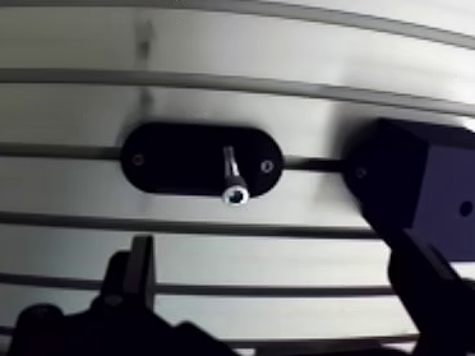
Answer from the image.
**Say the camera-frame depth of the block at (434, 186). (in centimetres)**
Around 25.8 centimetres

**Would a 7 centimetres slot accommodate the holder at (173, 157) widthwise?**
Yes

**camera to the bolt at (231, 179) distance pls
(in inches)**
Around 10.8 inches

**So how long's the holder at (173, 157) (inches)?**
Around 4.2 inches

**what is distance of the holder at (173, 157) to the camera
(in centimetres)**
Around 30.6 centimetres

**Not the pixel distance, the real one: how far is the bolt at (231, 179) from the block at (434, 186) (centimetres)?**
Around 11.9 centimetres

